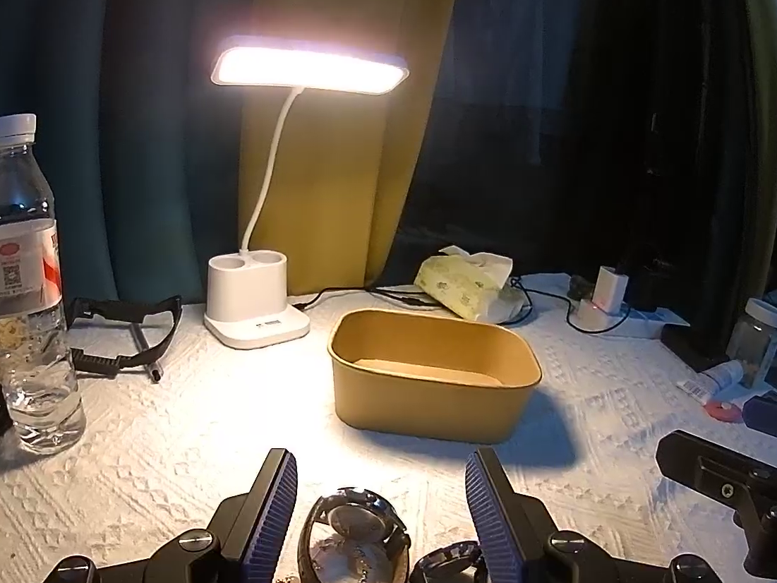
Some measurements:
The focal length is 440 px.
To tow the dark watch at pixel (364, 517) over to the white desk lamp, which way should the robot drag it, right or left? left
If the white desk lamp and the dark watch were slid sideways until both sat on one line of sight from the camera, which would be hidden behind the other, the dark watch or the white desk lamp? the white desk lamp
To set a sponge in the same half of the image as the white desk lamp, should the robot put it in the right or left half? left
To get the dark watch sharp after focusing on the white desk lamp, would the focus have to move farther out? no
